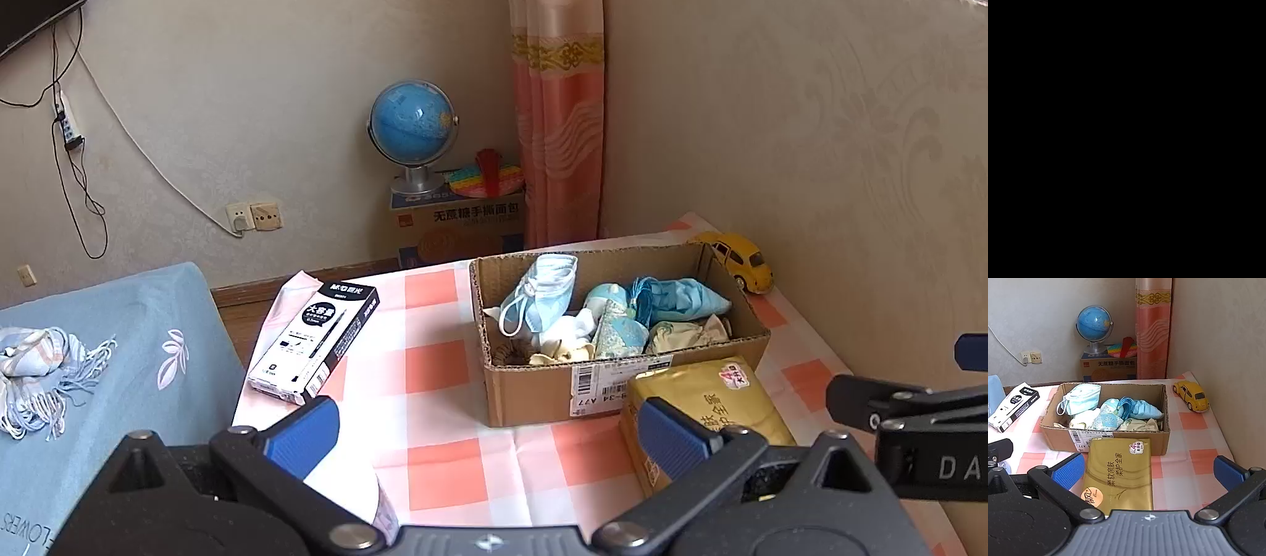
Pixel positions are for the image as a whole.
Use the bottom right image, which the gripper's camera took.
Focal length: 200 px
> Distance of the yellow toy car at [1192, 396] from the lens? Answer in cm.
approximately 45.5 cm
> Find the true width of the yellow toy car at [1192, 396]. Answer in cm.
approximately 5.4 cm
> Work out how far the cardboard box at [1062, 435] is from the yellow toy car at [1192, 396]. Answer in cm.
approximately 29.1 cm
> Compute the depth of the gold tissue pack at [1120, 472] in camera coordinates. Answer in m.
approximately 0.261 m
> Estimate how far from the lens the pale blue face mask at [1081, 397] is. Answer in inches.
approximately 14.3 in
